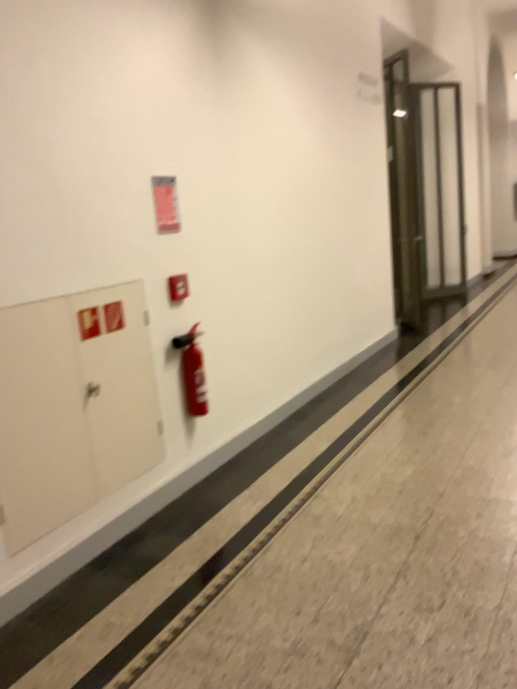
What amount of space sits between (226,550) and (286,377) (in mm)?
2080

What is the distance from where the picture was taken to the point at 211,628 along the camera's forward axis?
2.44 m

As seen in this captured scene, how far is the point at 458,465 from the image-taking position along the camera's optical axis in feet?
12.2

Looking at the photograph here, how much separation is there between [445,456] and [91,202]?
2.38 metres

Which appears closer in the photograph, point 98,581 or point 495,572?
point 495,572

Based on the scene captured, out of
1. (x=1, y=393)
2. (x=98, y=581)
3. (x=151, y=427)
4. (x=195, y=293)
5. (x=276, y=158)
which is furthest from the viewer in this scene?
(x=276, y=158)

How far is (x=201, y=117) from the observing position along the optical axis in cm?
396

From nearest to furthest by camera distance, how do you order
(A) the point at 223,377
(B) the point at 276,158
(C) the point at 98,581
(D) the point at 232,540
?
(C) the point at 98,581
(D) the point at 232,540
(A) the point at 223,377
(B) the point at 276,158

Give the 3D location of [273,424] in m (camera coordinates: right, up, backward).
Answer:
(0.10, -0.56, -4.70)

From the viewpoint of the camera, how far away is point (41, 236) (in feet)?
9.37

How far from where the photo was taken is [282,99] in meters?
4.84

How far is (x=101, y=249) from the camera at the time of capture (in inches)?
126

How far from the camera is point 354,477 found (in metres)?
3.68

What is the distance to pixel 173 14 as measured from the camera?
3665 mm

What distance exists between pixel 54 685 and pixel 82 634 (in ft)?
0.86

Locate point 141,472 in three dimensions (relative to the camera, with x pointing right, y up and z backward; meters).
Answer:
(-0.61, -0.66, -3.51)

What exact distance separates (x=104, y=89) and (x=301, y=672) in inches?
103

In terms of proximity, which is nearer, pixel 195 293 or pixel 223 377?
pixel 195 293

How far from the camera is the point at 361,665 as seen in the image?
2.19 metres

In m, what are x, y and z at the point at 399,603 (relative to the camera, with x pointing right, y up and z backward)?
(0.52, -0.95, -2.51)

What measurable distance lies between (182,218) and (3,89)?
1.33 m

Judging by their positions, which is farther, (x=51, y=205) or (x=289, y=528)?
(x=289, y=528)

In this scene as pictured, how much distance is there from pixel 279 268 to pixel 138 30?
1.95 m
